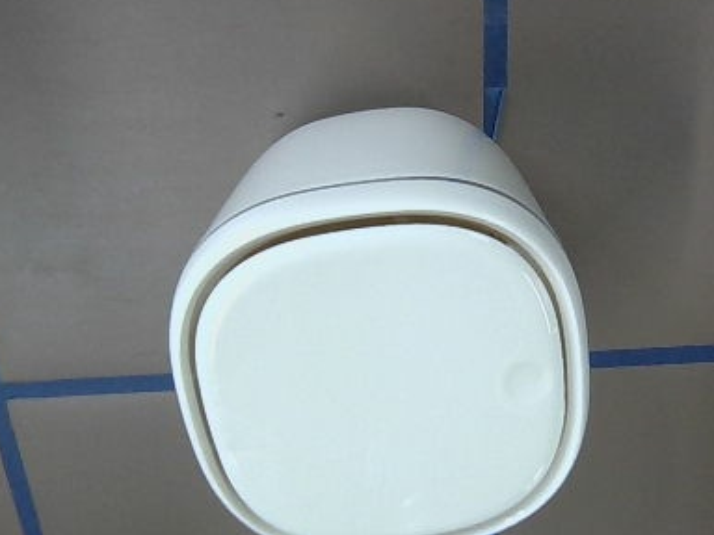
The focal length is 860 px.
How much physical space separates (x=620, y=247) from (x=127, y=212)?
22.4 centimetres

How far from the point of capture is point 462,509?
283 mm

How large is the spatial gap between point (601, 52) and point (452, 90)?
64 millimetres

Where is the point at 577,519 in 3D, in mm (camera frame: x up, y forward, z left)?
(-138, 459, -121)

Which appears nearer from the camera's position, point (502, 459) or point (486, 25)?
point (502, 459)

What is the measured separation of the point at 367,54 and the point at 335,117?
3.3 cm

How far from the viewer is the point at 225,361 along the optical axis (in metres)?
0.263

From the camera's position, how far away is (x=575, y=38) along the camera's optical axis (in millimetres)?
354

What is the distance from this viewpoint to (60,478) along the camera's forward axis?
1.494ft

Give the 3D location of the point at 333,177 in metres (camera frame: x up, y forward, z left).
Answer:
(0.027, 0.262, 0.007)

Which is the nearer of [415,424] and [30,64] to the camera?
[415,424]

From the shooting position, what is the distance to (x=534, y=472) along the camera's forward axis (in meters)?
0.277

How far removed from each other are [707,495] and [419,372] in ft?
0.886

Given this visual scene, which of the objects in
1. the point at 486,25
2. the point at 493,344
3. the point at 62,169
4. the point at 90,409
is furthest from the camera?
the point at 90,409

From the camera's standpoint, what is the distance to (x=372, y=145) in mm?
293

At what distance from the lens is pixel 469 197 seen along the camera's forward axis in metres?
0.248

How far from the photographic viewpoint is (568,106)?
0.366 metres

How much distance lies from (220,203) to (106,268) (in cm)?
6.3

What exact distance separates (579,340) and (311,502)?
0.335 feet

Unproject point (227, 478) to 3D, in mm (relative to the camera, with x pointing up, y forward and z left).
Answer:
(-69, 285, 42)

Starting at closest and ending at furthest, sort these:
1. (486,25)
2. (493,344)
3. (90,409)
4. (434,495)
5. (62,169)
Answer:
(493,344), (434,495), (486,25), (62,169), (90,409)

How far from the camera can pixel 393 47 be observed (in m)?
0.359
